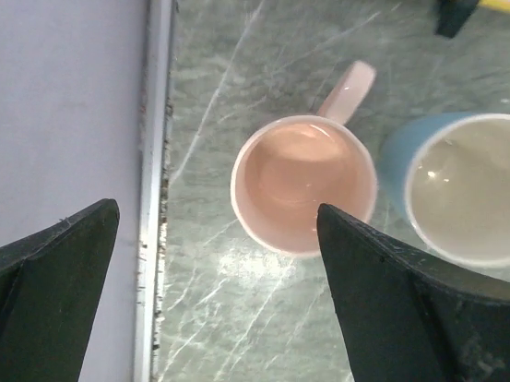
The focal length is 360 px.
the pale pink cup at (303, 183) offset from gripper (L/R) ... Right by 6.8 cm.
left or right the light blue cup at (465, 189) ... Right.
the pale pink cup at (303, 183) depth from viewpoint ... 30.3 cm.
gripper advance to level with the light blue cup at (465, 189) ... 7.7 cm.
